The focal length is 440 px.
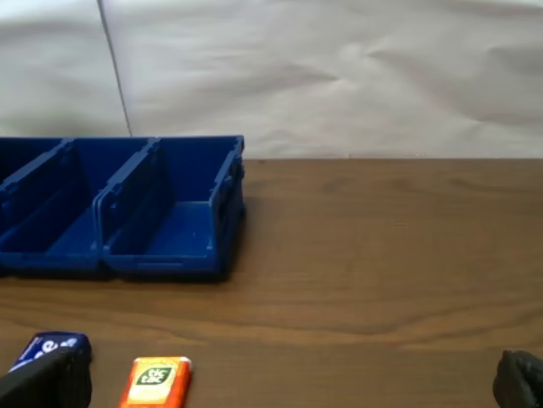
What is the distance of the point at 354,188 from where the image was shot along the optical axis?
0.529 metres

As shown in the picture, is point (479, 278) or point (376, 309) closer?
point (376, 309)

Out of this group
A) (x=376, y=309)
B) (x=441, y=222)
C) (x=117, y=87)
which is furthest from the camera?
(x=117, y=87)

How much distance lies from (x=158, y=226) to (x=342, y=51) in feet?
0.964

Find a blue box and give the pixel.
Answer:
[48,345]

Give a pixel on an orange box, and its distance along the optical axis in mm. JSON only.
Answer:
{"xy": [148, 401], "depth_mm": 266}

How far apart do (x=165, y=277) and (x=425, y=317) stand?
22.5 centimetres

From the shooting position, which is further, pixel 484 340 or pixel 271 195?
pixel 271 195

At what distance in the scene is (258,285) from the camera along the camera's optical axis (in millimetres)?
382

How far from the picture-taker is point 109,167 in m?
0.501

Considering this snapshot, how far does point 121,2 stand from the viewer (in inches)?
20.89

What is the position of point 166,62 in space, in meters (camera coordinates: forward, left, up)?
(0.559, 0.129, 0.175)

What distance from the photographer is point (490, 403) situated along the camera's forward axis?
0.266 metres

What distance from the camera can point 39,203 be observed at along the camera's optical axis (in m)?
0.432

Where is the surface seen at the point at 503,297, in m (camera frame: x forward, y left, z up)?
(0.349, -0.192, -0.077)

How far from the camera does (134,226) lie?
411 mm

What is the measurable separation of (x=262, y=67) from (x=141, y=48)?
0.150 m

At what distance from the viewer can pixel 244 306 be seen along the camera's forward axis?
14.11 inches

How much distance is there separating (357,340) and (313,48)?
1.161 feet

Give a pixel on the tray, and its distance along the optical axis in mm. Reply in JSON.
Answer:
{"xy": [73, 208], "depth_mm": 483}
